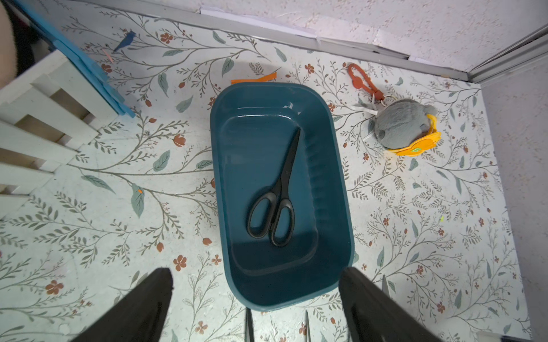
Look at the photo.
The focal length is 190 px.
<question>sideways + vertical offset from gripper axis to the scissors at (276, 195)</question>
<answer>To line the gripper up with the scissors at (276, 195) in its own frame, it should move 0.023 metres right and 0.075 metres down.</answer>
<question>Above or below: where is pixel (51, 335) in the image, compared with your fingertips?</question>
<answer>In the image, pixel (51, 335) is below the fingertips.</answer>
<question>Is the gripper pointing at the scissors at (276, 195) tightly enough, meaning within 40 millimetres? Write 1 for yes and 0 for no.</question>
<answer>0</answer>
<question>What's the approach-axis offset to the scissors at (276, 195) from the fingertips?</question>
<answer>Projected onto the approach axis, the distance from the fingertips to the scissors at (276, 195) comes to 0.179 metres.</answer>
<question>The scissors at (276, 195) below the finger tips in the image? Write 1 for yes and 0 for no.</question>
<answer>0.</answer>
